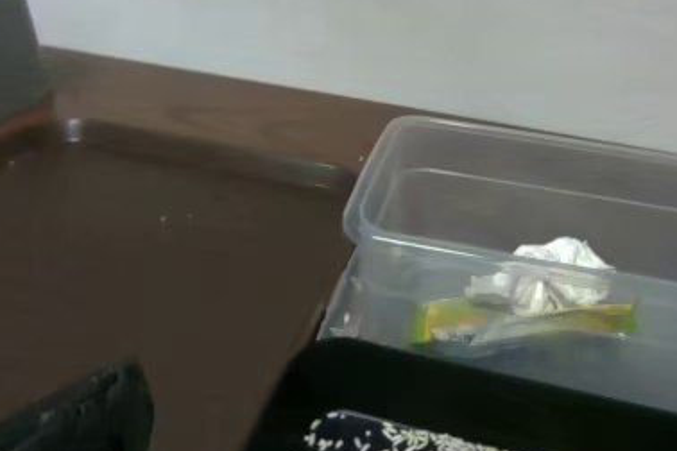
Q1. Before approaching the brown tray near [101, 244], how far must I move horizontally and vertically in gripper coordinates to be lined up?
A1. Left 21.0 centimetres / down 11.2 centimetres

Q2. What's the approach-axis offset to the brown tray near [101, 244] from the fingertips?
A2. 25.1 centimetres

